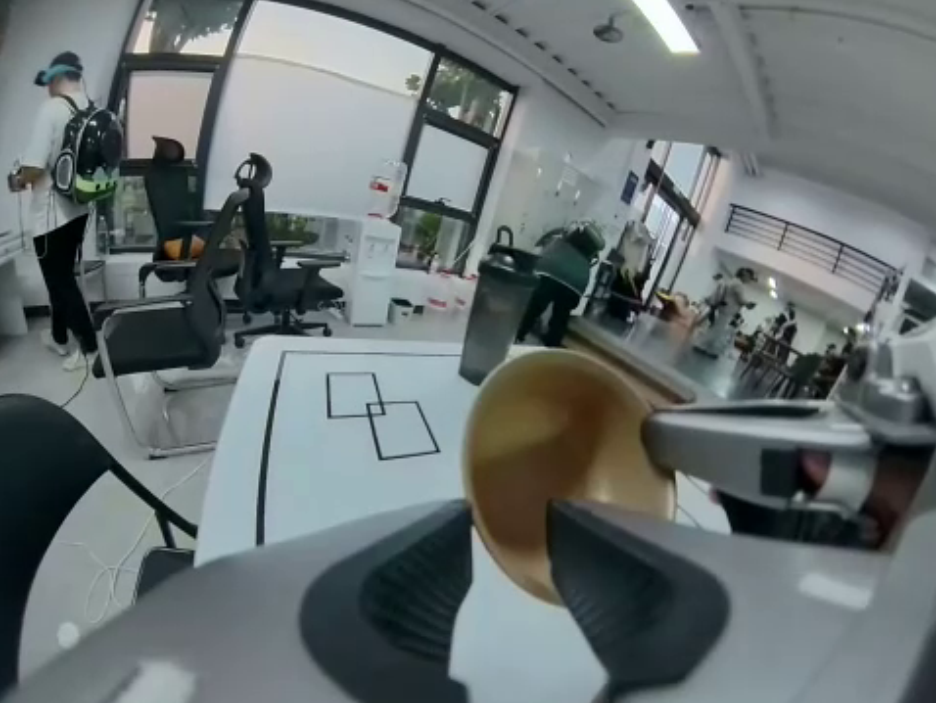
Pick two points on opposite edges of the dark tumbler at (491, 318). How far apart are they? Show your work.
Real span: about 6.7 cm
Edge pixels: (471, 314), (517, 323)
Span in the image = sqrt((517 - 471)^2 + (323 - 314)^2) = 47 px
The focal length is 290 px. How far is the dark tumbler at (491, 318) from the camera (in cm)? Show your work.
Distance from the camera = focal length * real span / span in the image = 290 * 6.7 / 47 = 41.3 cm
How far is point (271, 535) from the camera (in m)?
0.170
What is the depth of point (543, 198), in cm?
260.1
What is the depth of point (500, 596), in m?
0.190
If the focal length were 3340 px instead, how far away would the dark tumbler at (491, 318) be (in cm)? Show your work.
Distance from the camera = focal length * real span / span in the image = 3340 * 6.7 / 47 = 476.1 cm
